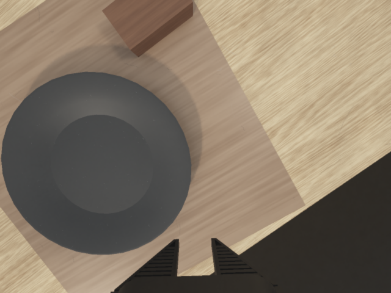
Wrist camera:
What's the depth of the block at [147, 21] in this frame? Measure in inches. Roughly is fine. Leave out the unit.
Answer: 9
Along the viewing direction, how far away is the plate at [96, 163]? Measure in inches. Roughly is fine. Leave out the unit.
Answer: 12
How far into the scene is the spot at [138, 18], counting from the camera? Measure in inches. Roughly is fine. Leave out the unit.
Answer: 9
